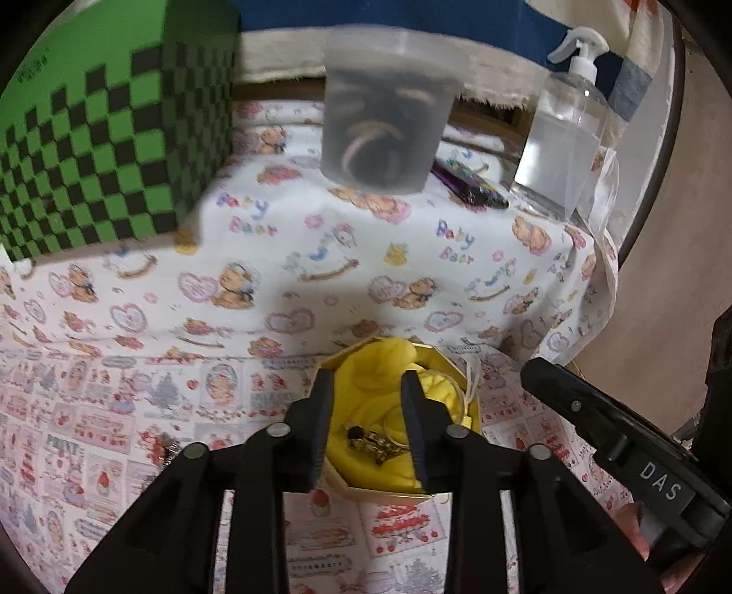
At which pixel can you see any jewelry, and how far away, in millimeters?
<373, 441>, 175 millimeters

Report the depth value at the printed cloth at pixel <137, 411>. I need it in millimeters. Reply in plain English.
The printed cloth at pixel <137, 411> lies at roughly 164 millimeters from the camera.

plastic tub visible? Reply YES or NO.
YES.

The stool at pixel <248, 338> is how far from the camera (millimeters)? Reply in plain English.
There isn't a stool in this view.

